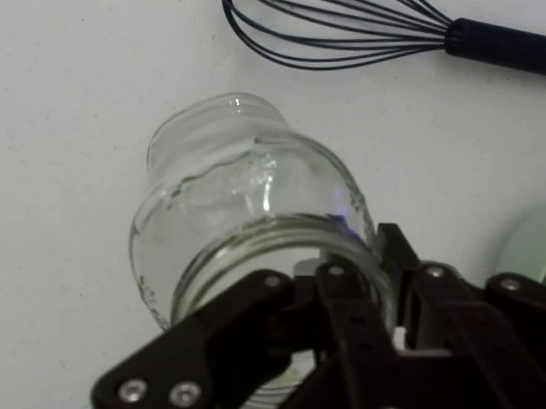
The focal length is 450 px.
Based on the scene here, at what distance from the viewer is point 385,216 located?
0.30 meters

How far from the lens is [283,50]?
26.4 cm

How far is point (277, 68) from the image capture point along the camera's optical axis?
0.872 feet

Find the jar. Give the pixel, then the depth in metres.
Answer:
[254, 189], 0.165 metres

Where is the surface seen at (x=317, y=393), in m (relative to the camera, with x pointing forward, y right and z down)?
(0.085, 0.009, 0.036)

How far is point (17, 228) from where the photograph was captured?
26.1cm

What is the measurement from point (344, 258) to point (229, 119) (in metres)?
0.14

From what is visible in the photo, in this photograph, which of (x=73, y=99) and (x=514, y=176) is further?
(x=514, y=176)

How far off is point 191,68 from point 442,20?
154 millimetres

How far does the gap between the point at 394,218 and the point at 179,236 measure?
0.17 meters

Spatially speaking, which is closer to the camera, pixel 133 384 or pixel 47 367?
pixel 133 384

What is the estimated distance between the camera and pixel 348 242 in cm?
14.9

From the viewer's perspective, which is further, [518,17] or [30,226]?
[518,17]

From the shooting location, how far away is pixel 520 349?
89 mm

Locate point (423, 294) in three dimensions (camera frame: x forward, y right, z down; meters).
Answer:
(0.121, 0.041, 0.025)

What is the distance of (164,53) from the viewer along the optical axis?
9.98 inches

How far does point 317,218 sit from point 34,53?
18.8 cm

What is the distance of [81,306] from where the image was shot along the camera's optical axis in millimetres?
278
